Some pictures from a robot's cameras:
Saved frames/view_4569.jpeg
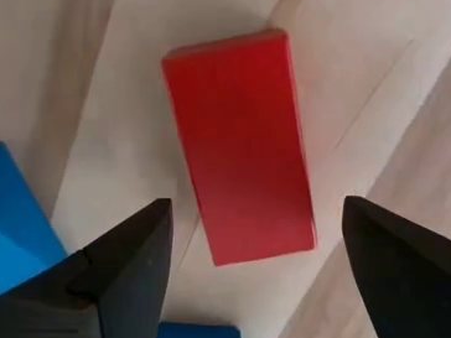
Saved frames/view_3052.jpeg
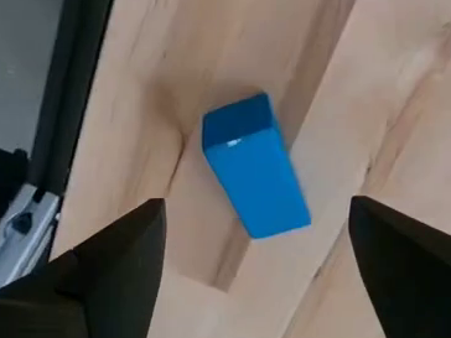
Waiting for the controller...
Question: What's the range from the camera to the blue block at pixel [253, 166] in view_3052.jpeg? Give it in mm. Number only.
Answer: 164

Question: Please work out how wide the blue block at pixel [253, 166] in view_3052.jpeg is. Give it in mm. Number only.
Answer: 30

